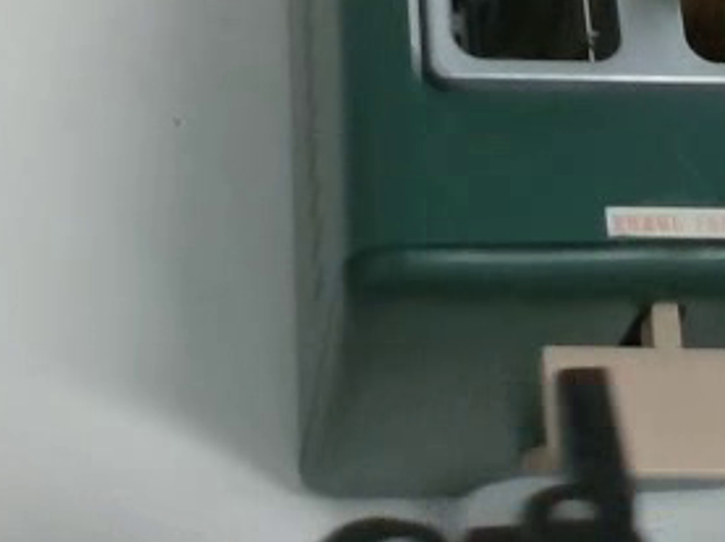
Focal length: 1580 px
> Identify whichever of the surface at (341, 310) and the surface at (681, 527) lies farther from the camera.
the surface at (681, 527)
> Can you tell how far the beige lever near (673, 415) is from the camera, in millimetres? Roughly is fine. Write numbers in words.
three hundred millimetres
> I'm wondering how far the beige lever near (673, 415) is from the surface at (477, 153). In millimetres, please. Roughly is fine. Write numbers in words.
sixty-three millimetres
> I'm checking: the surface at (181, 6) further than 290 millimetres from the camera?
yep
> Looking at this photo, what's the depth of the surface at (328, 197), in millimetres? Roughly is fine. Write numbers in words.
three hundred twenty-three millimetres
